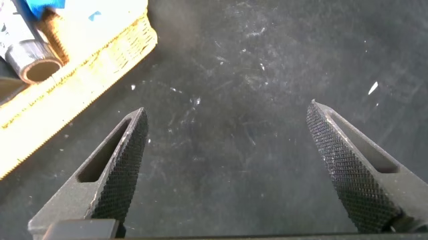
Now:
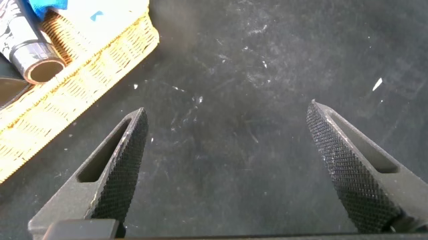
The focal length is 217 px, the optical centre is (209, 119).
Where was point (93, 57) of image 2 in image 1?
[90, 57]
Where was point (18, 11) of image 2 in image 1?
[14, 10]
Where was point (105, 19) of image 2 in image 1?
[103, 18]
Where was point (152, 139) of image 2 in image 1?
[149, 140]
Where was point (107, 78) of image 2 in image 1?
[104, 78]
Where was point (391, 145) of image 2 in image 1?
[386, 147]
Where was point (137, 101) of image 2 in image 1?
[134, 102]
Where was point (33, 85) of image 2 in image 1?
[28, 84]
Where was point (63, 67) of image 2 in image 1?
[60, 67]
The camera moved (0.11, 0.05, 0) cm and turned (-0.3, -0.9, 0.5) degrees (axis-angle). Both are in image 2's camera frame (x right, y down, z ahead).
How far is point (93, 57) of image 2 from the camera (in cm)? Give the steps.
Match in image 1: (90, 57)
Lens distortion: small
With the camera's turn undone = (90, 57) rotated by (0.3, 0.9, -0.5) degrees = (94, 57)
Disparity in x = 94 − 93 = 1 px, too small to triangulate
Estimated depth ≈ 23.7 cm
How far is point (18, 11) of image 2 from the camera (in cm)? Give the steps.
Match in image 1: (14, 10)
Lens distortion: small
With the camera's turn undone = (14, 10) rotated by (0.3, 0.9, -0.5) degrees = (19, 12)
Disparity in x = 19 − 18 = 1 px, too small to triangulate
Estimated depth ≈ 27.1 cm
